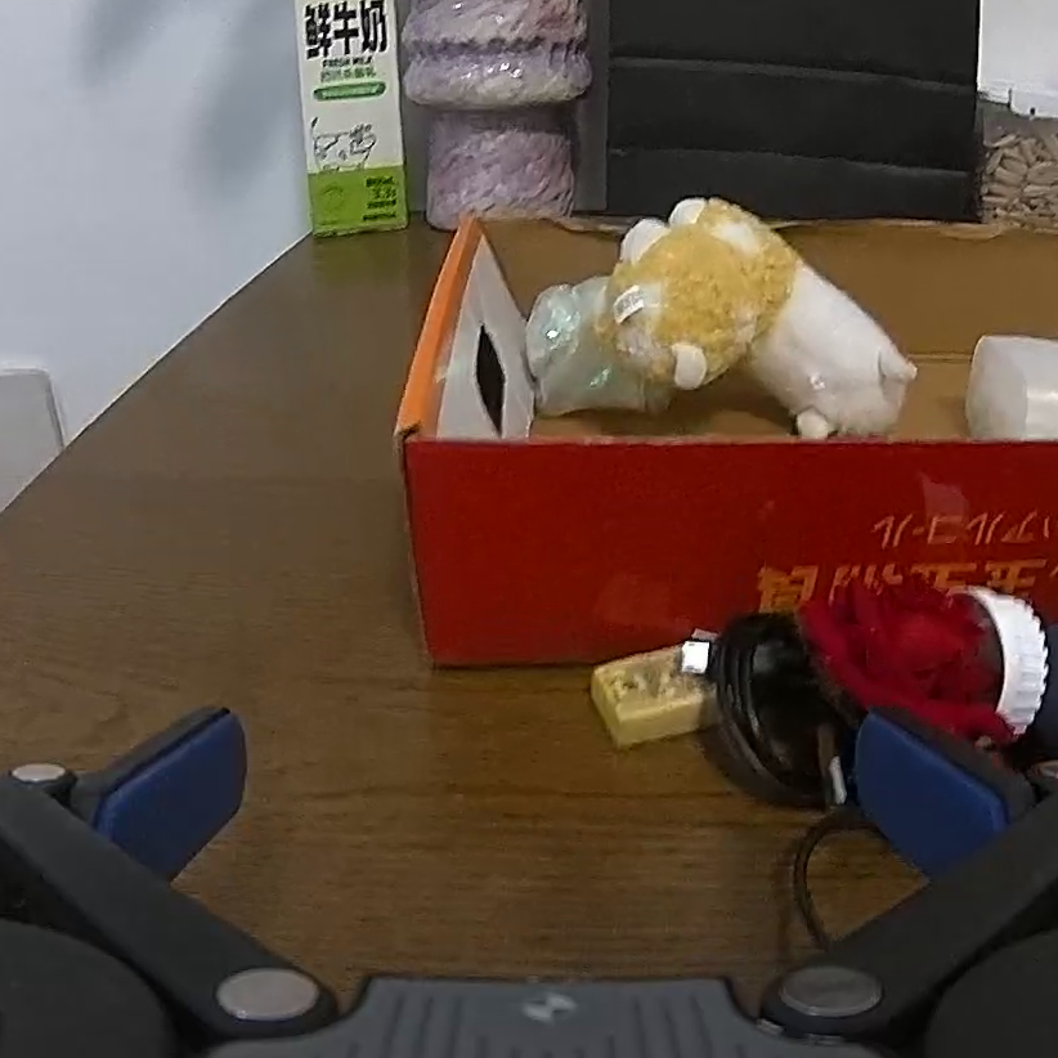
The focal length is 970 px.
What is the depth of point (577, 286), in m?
0.404
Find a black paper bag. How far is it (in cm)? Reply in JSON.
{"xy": [793, 3], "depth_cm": 57.6}
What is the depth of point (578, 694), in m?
0.257
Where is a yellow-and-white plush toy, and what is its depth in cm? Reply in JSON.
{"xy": [742, 324], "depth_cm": 34.6}
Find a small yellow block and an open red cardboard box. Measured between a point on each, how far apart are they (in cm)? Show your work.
Small yellow block: at (648, 700), depth ≈ 23.9 cm
Open red cardboard box: at (819, 518), depth ≈ 23.6 cm
Offset in the image plane ≈ 6.3 cm
Depth offset = 23.9 - 23.6 = 0.3 cm
Straight-line distance = √(offset in the image plane² + depth offset²) = √(6.3² + 0.3²) = 6.3 cm
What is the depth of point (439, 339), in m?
0.284
